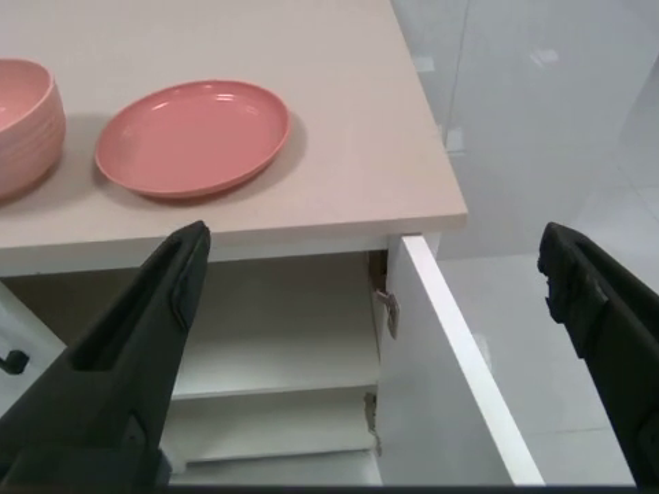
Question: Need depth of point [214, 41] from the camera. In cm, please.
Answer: approximately 51 centimetres

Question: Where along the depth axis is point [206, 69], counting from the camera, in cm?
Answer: approximately 47 centimetres

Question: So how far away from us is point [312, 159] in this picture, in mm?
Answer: approximately 390 millimetres

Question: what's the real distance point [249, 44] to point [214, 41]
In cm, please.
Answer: approximately 4 centimetres

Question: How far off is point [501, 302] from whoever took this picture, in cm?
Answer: approximately 112 centimetres

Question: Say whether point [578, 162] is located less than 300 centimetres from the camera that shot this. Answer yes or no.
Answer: yes

